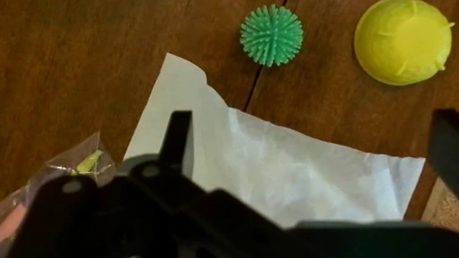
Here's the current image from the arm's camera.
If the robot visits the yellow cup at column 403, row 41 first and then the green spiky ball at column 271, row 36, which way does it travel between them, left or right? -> left
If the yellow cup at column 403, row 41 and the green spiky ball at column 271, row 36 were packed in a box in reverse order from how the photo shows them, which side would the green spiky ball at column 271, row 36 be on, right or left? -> right
